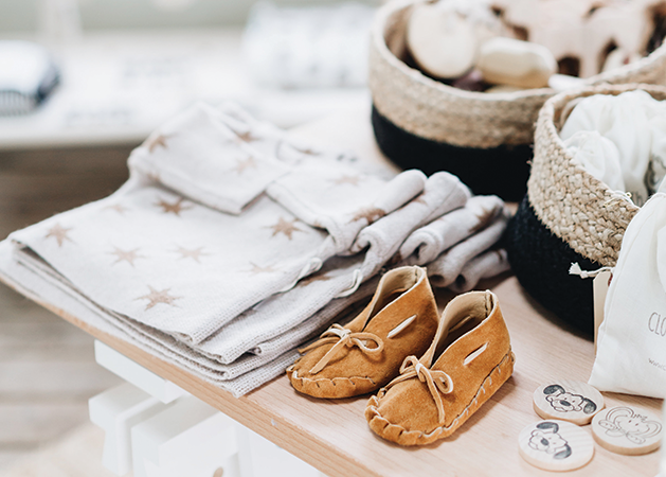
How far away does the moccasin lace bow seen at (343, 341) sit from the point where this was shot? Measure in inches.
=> Roughly 21.2 in.
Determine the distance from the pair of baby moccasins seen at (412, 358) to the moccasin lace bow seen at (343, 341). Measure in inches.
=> Looks like 1.7 in.
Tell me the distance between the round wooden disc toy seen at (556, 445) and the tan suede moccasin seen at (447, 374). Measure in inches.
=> Roughly 2.6 in in a straight line.
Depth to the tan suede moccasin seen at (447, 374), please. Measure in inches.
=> Roughly 20.2 in.
